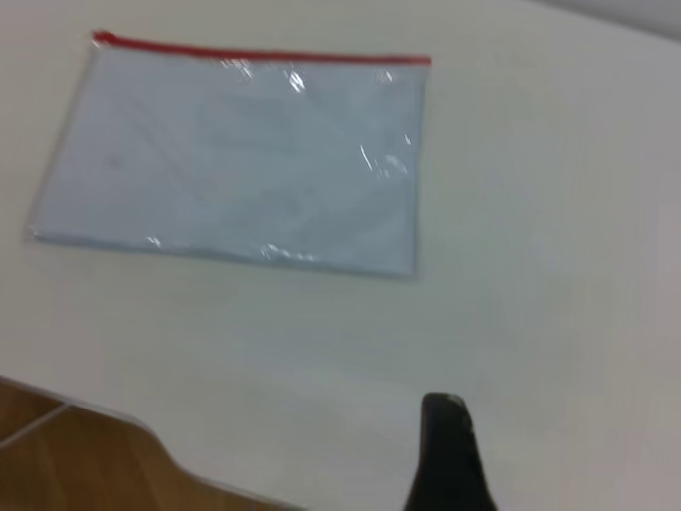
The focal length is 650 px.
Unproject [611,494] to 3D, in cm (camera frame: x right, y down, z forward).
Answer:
(19.6, 16.6, 46.4)

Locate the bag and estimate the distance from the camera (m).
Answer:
(234, 160), 0.570 m

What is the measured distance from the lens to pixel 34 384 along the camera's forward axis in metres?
0.46

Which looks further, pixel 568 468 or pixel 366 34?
pixel 366 34

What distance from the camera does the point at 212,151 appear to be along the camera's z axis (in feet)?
1.88

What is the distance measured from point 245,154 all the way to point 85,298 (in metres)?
0.18

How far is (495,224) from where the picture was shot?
22.18 inches

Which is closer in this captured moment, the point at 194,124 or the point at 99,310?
the point at 99,310

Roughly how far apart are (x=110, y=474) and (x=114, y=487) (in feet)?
0.08

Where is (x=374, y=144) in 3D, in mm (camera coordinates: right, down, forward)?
(36, -107, 592)

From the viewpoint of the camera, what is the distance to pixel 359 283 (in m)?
0.52

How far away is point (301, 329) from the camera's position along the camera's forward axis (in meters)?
0.50

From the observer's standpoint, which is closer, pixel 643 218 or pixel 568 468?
pixel 568 468

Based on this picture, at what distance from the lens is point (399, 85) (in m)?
0.63

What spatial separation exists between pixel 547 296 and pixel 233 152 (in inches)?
11.61

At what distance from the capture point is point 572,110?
634mm

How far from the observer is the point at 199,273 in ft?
1.69

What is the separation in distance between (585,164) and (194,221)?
35.9 centimetres
